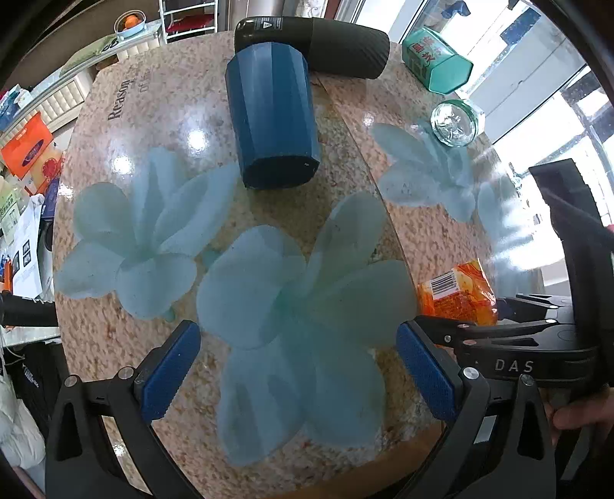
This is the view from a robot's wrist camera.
The z-distance from the camera to the spot at (x=382, y=395) is 6.3in.
From the viewpoint of this photo, the spot at (x=339, y=76) is 9.4in away.
Between the spot at (x=485, y=348) and the spot at (x=160, y=119), the lens is nearest to the spot at (x=485, y=348).
